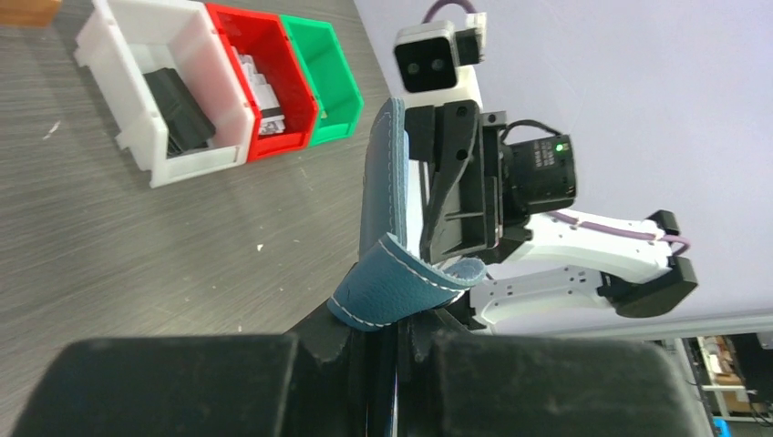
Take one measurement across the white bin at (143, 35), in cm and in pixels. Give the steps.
Physical size: about 13.4 cm
Opposite edges: (109, 108), (226, 55)
Size in the image = sqrt((226 - 109)^2 + (108 - 55)^2) = 128 px
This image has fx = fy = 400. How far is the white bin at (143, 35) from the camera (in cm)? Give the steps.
Depth = focal length * physical size / size in the image = 400 * 13.4 / 128 = 41.9 cm
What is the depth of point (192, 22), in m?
0.446
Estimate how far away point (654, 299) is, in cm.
46.2
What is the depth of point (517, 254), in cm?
41.2
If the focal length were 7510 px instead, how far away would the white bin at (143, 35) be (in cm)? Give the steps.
Depth = focal length * physical size / size in the image = 7510 * 13.4 / 128 = 786.2 cm
